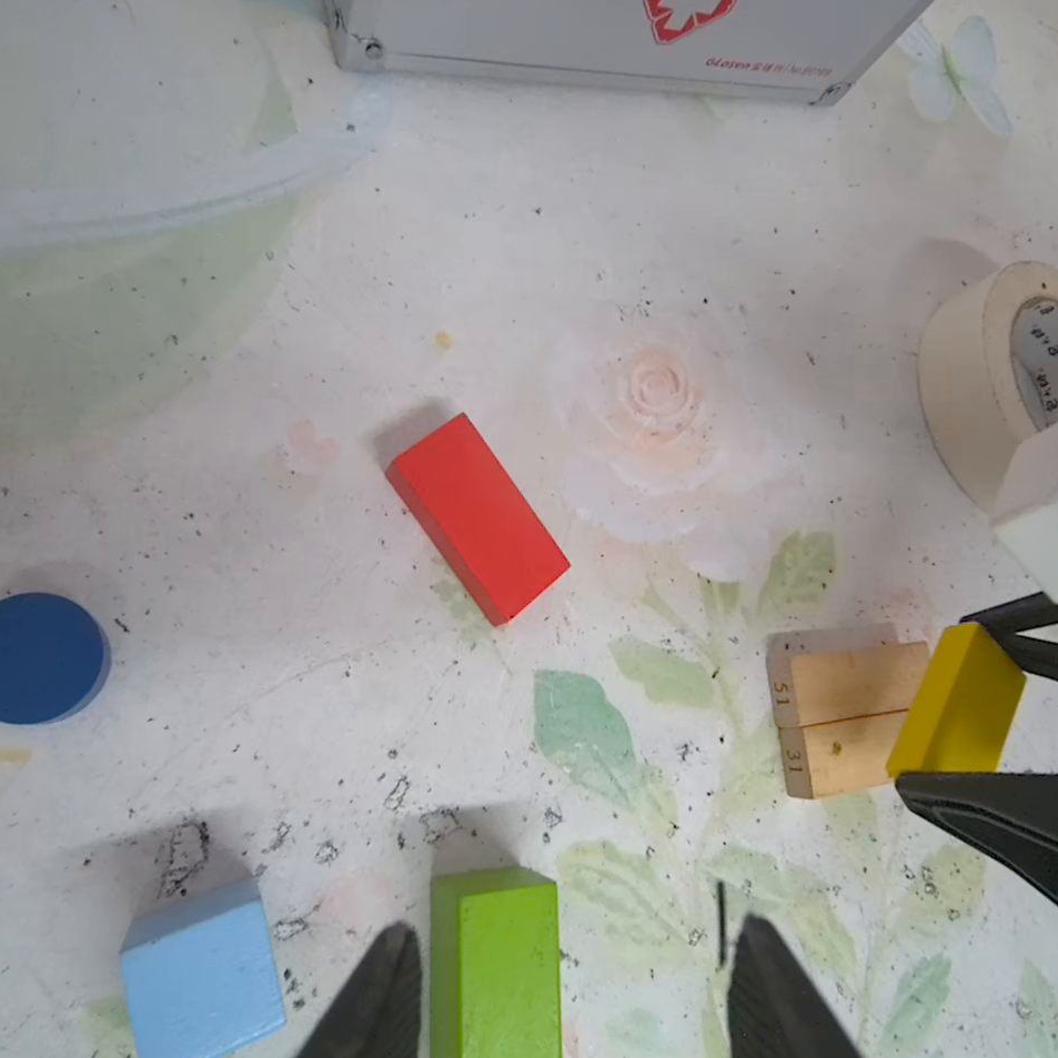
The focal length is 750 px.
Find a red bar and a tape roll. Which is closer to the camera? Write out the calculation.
Red bar: at (476, 516), depth ≈ 24.0 cm
Tape roll: at (970, 386), depth ≈ 34.3 cm
Depths: 24.0 < 34.3
Closer to the camera: red bar
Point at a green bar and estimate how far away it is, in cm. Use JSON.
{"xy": [496, 1010], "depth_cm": 19.9}
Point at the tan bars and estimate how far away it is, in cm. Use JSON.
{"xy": [848, 716], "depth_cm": 28.9}
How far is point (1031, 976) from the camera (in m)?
0.322
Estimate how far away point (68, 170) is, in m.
0.224
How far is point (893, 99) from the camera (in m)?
0.409
